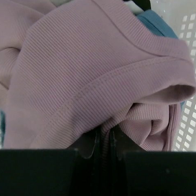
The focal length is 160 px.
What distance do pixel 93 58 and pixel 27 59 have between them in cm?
5.0

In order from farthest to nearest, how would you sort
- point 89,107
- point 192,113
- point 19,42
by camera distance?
point 192,113
point 19,42
point 89,107

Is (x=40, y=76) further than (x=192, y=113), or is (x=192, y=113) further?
(x=192, y=113)

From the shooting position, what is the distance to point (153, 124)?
5.15 inches

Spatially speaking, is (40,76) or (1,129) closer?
(40,76)

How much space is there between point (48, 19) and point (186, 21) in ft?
0.559

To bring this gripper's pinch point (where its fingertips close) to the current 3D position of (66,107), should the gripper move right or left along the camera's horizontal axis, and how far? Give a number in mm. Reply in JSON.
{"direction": "left", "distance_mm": 30}

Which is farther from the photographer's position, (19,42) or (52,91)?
(19,42)

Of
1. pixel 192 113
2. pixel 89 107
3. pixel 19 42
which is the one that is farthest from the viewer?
pixel 192 113

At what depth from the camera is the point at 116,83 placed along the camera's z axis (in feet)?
0.356

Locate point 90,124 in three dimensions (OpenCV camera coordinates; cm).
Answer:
(-0.5, 1.8, 10.6)

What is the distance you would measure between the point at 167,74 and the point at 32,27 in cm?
10.7

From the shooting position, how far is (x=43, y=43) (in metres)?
0.123

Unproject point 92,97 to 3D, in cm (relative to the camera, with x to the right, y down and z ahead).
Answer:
(-0.3, 0.0, 10.9)

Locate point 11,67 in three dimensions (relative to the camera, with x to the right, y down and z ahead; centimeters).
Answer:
(-7.8, -2.8, 14.9)

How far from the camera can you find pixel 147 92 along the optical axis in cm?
10.7

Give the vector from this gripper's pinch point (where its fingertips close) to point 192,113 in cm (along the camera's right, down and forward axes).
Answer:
(10.7, -0.2, 3.7)

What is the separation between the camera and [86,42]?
0.391 feet

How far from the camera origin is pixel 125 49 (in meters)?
0.118

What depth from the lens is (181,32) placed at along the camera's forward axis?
20.4 centimetres

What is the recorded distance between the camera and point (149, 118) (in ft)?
0.404

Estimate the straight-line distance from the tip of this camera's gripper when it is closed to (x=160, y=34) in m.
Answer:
0.101

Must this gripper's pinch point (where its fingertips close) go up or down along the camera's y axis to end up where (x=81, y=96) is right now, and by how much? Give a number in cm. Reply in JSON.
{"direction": "up", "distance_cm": 2.2}

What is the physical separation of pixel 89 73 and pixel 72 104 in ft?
0.083

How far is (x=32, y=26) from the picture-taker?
12.5cm

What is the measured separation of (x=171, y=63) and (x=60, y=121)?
0.092 metres

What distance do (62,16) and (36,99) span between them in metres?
0.066
